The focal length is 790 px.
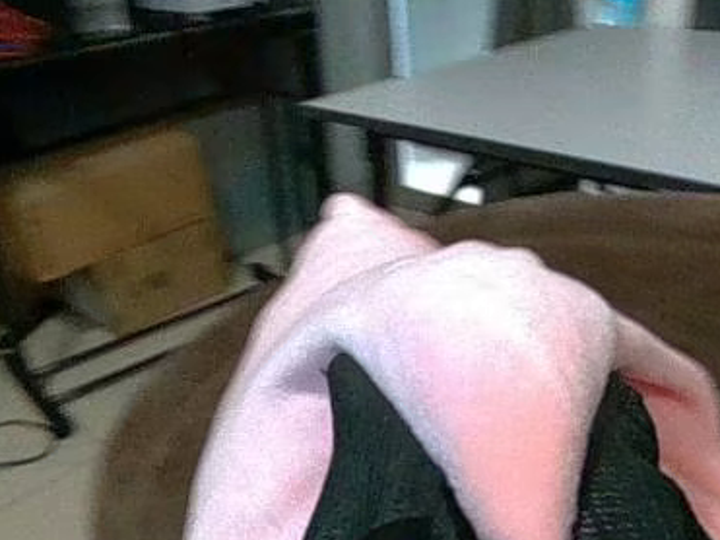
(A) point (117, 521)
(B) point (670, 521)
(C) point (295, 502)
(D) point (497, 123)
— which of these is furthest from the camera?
(D) point (497, 123)

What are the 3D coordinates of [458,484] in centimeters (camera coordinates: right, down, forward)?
(0.8, 1.7, 6.0)

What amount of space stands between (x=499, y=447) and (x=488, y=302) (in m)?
0.01

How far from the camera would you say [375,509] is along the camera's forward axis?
60mm

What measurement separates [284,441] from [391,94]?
91.5cm

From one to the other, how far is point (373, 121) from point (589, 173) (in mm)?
284

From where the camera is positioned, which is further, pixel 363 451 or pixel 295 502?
pixel 295 502

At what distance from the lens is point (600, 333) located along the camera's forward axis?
0.07 m

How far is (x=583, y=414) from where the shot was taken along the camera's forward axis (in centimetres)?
6.3

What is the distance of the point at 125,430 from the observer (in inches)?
24.98

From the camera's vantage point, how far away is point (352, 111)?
0.93 metres

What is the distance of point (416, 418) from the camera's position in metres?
0.06

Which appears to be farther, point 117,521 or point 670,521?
point 117,521

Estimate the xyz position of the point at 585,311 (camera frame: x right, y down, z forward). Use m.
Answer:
(0.021, 0.004, 0.072)

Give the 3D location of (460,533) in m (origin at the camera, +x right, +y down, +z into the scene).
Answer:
(0.008, 0.019, 0.057)

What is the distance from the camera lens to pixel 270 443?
0.11 metres

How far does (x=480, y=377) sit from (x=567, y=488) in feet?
0.04

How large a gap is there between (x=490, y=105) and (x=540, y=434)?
87.7 centimetres

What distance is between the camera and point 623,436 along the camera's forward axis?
67 millimetres

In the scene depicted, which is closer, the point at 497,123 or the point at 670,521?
the point at 670,521

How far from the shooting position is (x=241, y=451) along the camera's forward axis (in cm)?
11.1

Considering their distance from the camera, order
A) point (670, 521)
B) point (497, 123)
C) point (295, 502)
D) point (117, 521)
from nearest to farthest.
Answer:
point (670, 521) → point (295, 502) → point (117, 521) → point (497, 123)
